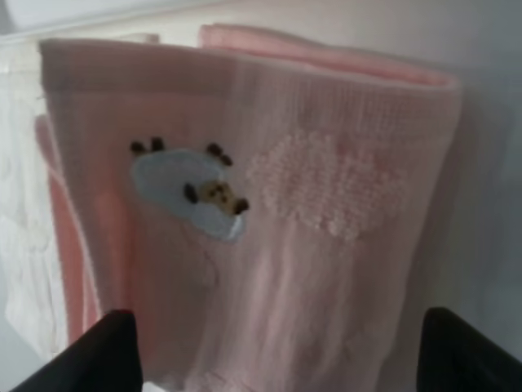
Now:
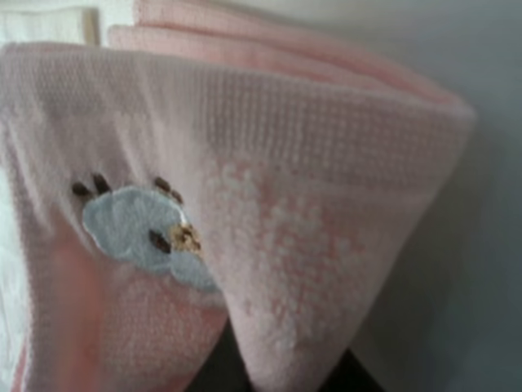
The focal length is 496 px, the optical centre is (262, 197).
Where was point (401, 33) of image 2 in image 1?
[395, 39]
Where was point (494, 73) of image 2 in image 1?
[460, 64]
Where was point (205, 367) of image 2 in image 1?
on the gripper
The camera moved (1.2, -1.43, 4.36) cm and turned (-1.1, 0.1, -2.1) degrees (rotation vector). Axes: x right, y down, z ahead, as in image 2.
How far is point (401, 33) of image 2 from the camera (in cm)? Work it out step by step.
In image 1: (395, 39)
Lens distortion: small
Corrected for the turn = (395, 39) rotated by (1.1, -0.1, 2.1) degrees = (401, 34)
Shift in y = 34 - 33 = 1 px, too small to triangulate
Estimated depth ≈ 10.8 cm
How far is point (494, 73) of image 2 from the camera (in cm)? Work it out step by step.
In image 1: (460, 64)
Lens distortion: small
Corrected for the turn = (460, 64) rotated by (1.1, -0.1, 2.1) degrees = (465, 61)
Shift in x = 465 - 494 = -29 px
Pixels from centre = 465 - 262 = 203 px
Depth = (focal length * move right - pixels from centre * move ahead) / shift = (496 * 1.2 - 203 * 4.36) / (-29) = (595.2 - 885.08) / (-29) = -289.88 / (-29) = 10.0 cm
